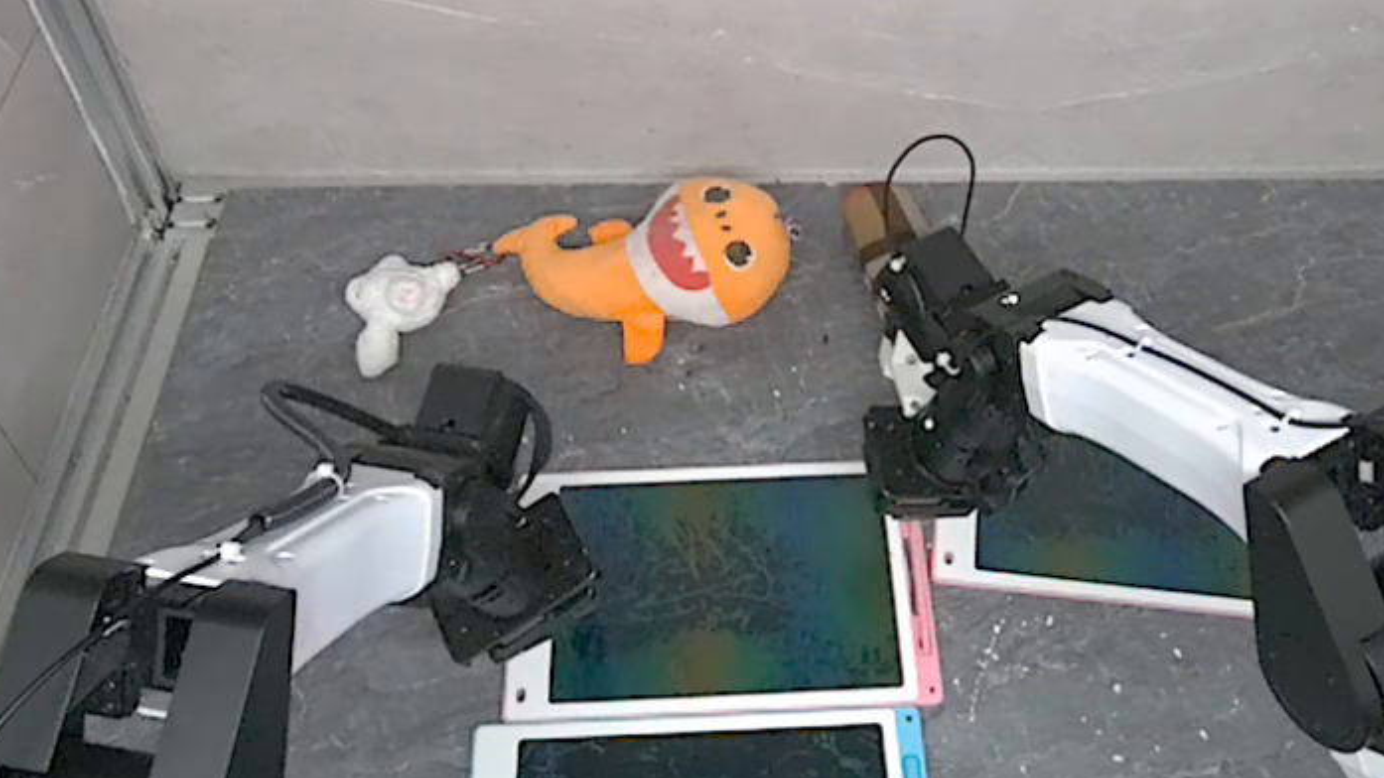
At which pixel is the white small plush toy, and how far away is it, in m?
(392, 300), 1.100 m
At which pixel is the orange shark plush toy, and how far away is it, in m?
(701, 251), 1.069 m
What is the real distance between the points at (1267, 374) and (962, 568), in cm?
30.3
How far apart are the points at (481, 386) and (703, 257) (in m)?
0.302
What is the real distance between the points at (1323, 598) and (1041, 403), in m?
0.202
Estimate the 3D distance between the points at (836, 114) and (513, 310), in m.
0.316
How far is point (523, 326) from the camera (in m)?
1.137
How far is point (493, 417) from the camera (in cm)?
80.7
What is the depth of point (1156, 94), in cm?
120.0
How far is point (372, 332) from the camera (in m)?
1.108
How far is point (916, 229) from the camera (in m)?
1.152
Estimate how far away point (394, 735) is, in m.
0.926
